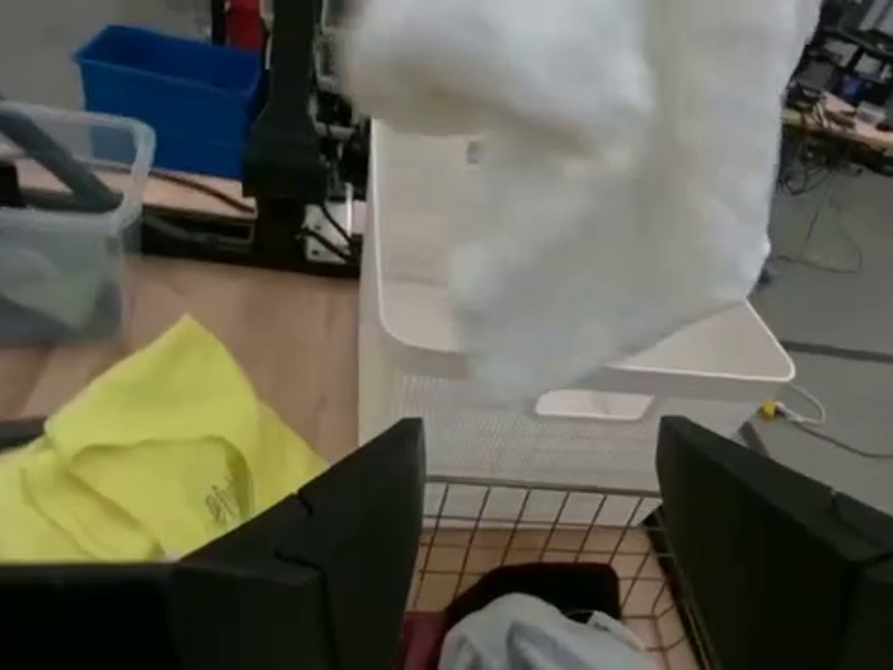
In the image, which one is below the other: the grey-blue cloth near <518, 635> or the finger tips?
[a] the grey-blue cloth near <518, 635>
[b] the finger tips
a
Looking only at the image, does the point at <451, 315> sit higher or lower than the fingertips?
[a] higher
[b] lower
a
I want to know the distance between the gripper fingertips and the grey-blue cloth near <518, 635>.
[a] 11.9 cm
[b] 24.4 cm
b
